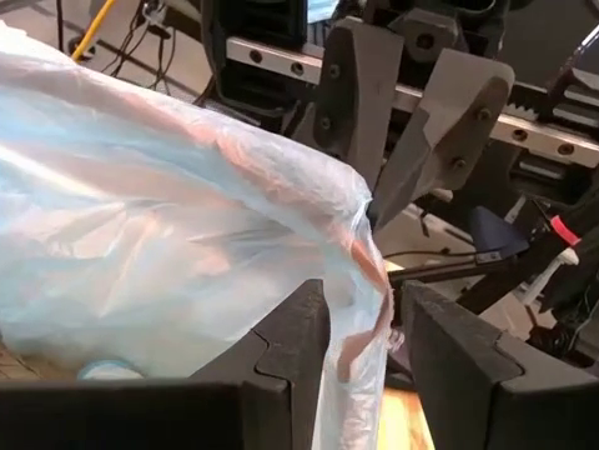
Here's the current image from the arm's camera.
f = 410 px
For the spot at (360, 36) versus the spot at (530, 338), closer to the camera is the spot at (360, 36).
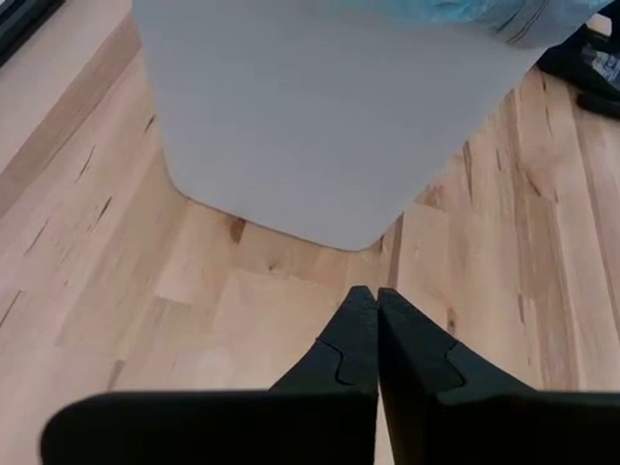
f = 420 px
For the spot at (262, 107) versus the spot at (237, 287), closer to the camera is the spot at (262, 107).
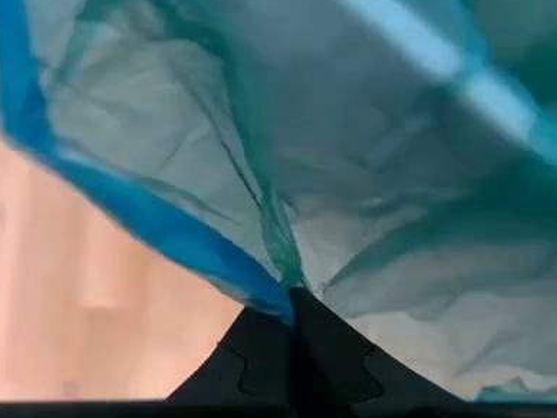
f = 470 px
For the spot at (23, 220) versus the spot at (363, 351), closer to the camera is the spot at (363, 351).
